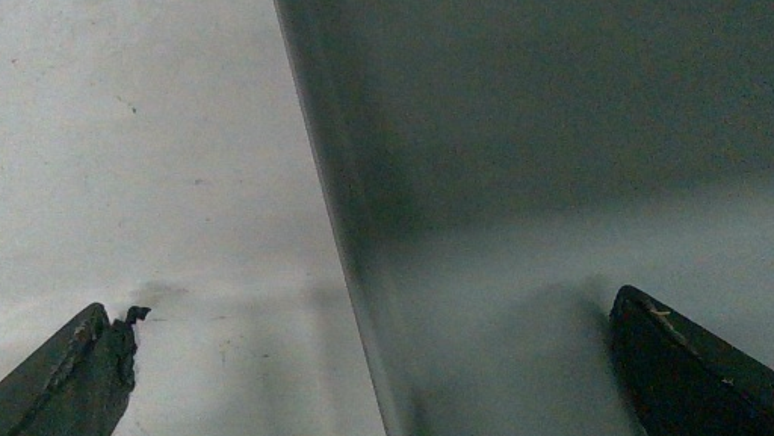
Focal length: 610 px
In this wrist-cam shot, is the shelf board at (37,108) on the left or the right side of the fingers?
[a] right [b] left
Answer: [b] left
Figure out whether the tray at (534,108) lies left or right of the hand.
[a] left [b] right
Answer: [b] right
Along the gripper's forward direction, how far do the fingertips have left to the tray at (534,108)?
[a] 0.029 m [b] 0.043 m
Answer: [b] 0.043 m
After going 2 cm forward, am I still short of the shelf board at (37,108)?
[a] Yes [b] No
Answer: [a] Yes
